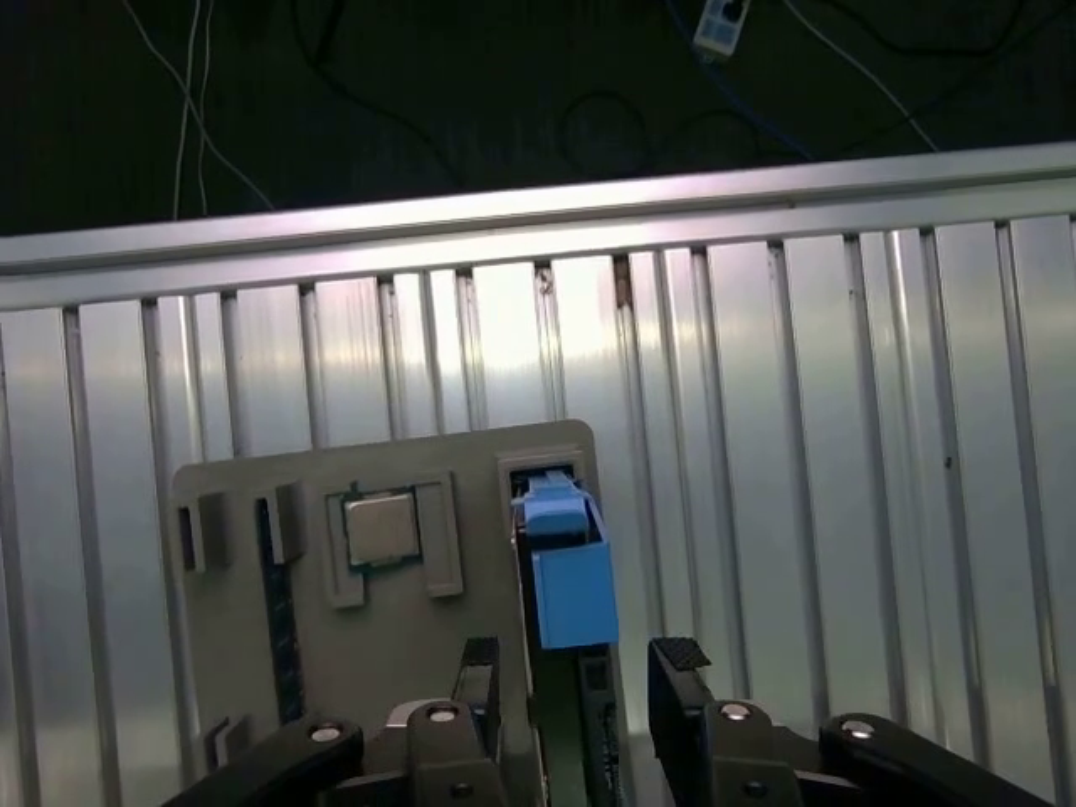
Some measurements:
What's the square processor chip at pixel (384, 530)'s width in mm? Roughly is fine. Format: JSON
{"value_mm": 32}
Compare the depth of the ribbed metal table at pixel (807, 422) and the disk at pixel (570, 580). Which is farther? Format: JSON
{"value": "ribbed metal table"}
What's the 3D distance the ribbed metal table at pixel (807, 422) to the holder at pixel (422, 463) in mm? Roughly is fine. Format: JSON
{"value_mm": 196}
